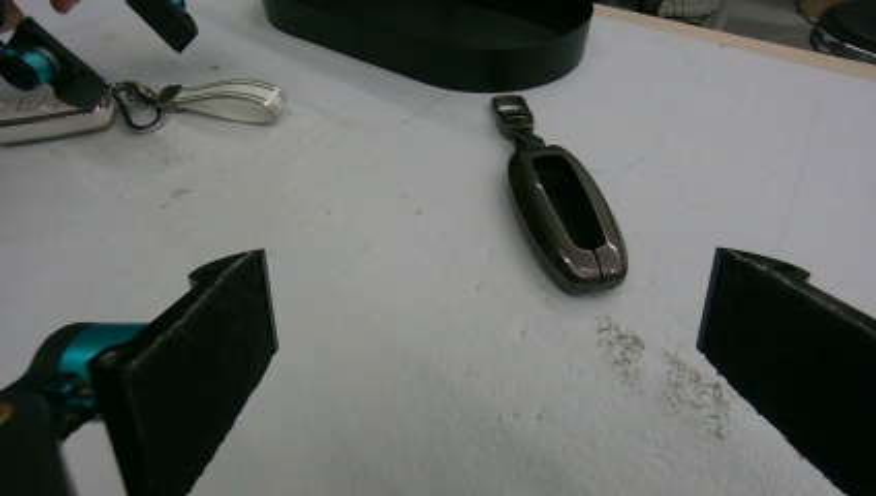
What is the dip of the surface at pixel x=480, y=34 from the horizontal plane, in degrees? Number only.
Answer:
0
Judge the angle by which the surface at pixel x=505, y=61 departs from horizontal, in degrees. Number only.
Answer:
87
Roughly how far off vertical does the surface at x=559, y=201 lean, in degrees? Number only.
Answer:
80
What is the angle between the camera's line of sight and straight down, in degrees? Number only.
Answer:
43
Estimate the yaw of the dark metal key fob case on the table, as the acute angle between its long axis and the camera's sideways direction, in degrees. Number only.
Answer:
82
